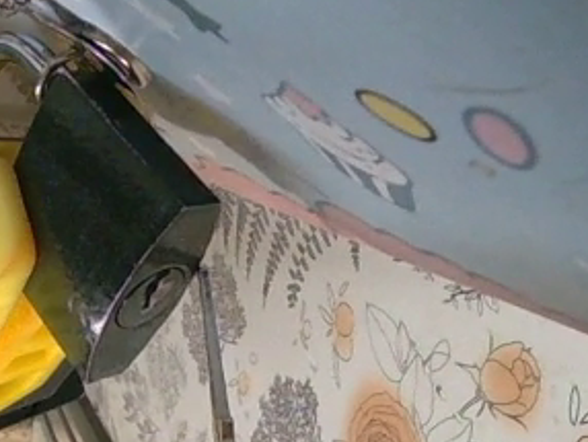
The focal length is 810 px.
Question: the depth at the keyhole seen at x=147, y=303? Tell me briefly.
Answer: The estimated depth of the keyhole seen at x=147, y=303 from the camera is 10.5 centimeters.

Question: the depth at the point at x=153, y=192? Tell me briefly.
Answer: The estimated depth of the point at x=153, y=192 from the camera is 9.6 centimeters.

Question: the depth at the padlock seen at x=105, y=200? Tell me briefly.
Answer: The estimated depth of the padlock seen at x=105, y=200 from the camera is 10.0 centimeters.

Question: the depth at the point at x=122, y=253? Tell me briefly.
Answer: The estimated depth of the point at x=122, y=253 from the camera is 9.8 centimeters.

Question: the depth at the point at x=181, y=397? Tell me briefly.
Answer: The estimated depth of the point at x=181, y=397 from the camera is 37.8 centimeters.

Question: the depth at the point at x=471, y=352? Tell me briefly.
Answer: The estimated depth of the point at x=471, y=352 from the camera is 19.4 centimeters.

